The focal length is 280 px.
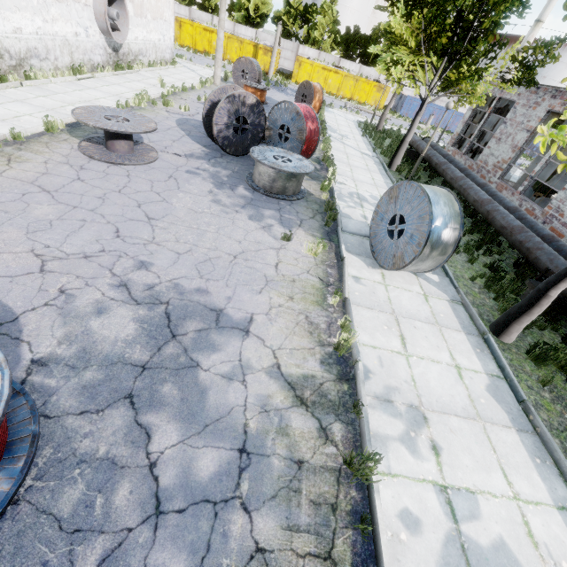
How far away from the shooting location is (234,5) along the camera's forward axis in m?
38.1

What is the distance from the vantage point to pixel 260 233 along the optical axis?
696 cm

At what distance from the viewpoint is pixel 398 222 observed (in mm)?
6656

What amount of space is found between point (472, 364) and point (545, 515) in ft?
7.44

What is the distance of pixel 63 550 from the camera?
7.88ft

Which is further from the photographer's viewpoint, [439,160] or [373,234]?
[439,160]

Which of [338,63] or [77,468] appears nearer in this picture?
[77,468]

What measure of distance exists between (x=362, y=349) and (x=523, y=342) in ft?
13.7

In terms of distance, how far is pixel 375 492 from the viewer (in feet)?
10.5

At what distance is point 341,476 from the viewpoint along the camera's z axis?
337 centimetres

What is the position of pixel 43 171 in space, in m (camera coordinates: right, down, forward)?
(-5.60, -2.62, 6.62)

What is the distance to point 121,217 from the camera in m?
6.05

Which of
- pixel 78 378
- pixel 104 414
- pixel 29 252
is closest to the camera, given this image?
pixel 104 414

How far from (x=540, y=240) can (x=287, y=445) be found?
8951 millimetres

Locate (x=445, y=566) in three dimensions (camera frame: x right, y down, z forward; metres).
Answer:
(1.69, 2.97, 2.97)

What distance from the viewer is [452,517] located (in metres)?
3.33

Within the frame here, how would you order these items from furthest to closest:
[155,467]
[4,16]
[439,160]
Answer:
[439,160] → [4,16] → [155,467]

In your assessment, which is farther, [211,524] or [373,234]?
[373,234]

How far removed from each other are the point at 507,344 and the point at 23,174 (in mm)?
11254

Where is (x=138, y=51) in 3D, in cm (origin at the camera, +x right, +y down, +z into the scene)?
(-918, -1468, 1797)

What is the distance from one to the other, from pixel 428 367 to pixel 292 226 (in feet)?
15.2

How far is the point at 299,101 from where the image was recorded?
19.5 meters

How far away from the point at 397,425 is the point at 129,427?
3480 millimetres
